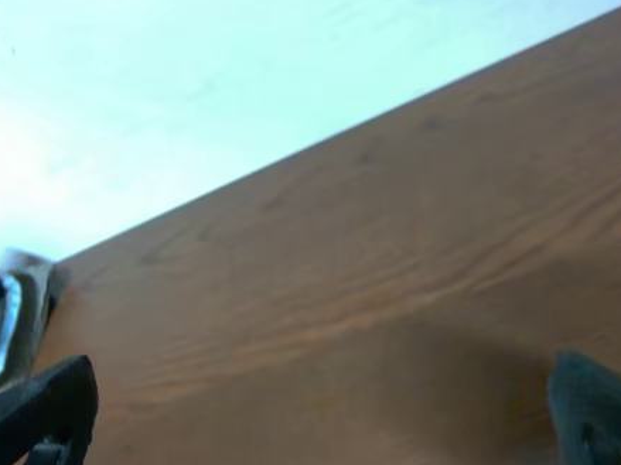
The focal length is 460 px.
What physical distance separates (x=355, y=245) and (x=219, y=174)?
284mm

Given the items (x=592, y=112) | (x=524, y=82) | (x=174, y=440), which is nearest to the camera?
(x=174, y=440)

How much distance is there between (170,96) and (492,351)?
48.4cm

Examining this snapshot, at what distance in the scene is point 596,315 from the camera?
31.2 cm

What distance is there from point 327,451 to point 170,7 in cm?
49.1

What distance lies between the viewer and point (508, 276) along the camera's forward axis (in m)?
0.37

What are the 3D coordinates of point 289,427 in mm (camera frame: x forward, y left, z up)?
(359, 16, -152)

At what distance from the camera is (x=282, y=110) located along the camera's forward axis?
24.07 inches

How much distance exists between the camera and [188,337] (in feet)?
1.60

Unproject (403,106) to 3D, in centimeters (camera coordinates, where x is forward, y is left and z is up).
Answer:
(62.3, -12.8, 17.3)

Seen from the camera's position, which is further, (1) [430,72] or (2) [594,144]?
(1) [430,72]

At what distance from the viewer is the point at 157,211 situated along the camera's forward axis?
0.71 meters

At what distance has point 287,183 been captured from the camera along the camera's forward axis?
2.030ft

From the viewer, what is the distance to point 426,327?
14.49 inches

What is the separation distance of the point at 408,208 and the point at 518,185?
0.11m

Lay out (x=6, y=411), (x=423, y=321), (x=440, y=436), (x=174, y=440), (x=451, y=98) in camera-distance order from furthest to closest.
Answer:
(x=451, y=98) > (x=174, y=440) > (x=423, y=321) > (x=440, y=436) > (x=6, y=411)

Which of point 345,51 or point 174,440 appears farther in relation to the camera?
point 345,51

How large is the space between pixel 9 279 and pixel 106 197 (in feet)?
0.55

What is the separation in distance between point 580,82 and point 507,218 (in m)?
0.21

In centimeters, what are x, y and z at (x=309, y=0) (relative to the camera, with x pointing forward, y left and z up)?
(52.6, 0.1, 27.0)

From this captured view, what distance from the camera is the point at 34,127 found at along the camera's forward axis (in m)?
0.61

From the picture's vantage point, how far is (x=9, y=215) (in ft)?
2.29

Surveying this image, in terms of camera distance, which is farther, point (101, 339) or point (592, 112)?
point (101, 339)
